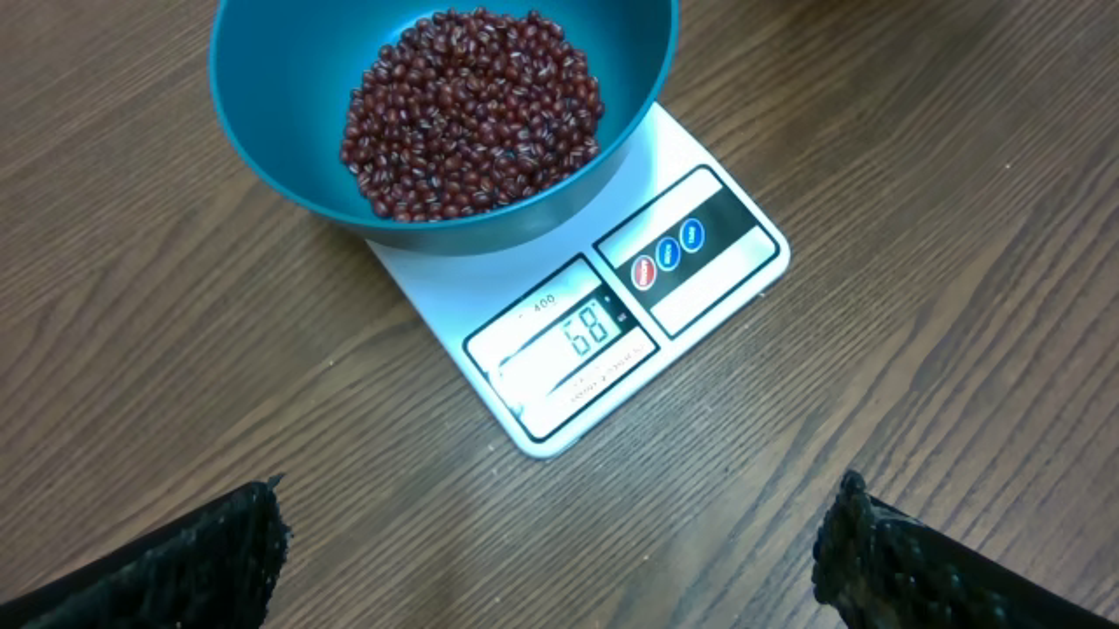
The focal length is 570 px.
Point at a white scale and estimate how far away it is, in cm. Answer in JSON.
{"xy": [565, 315], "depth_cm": 25.0}
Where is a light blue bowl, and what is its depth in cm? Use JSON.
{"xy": [292, 46], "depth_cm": 23.5}
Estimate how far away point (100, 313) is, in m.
0.28
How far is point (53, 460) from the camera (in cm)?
26.2
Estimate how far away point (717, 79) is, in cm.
30.7
